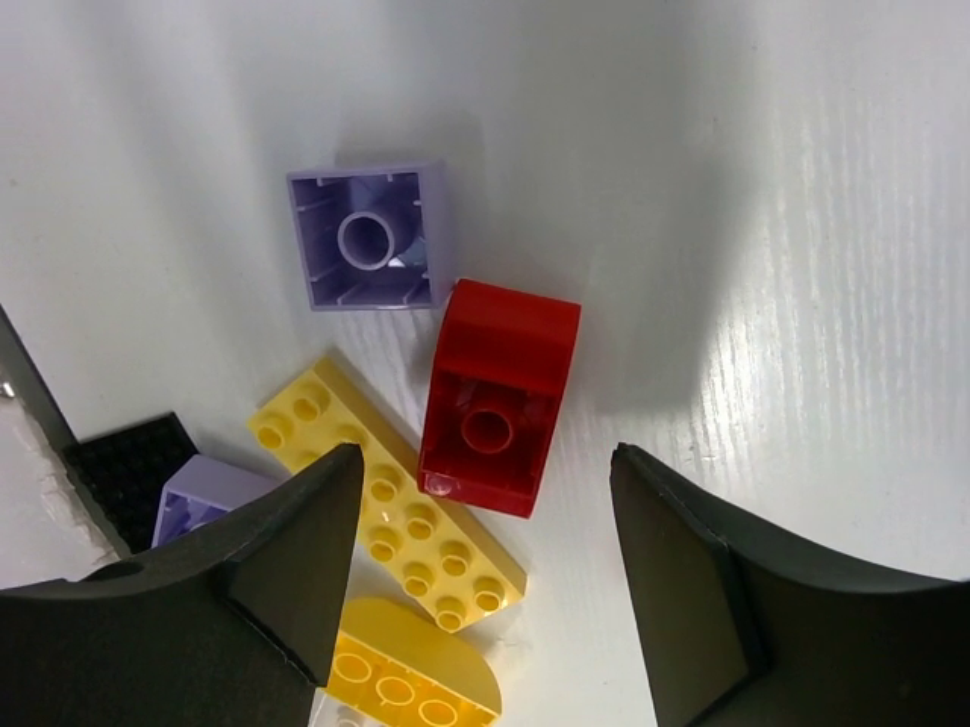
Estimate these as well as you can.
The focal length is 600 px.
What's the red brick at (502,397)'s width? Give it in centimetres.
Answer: Approximately 3.2 centimetres
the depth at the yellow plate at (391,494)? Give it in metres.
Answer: Approximately 0.176 metres
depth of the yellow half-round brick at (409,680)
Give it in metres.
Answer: Approximately 0.190 metres
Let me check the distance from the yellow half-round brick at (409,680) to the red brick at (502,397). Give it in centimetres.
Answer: Approximately 10.7 centimetres
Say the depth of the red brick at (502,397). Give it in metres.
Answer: Approximately 0.146 metres
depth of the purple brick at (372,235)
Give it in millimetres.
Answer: Approximately 137 millimetres
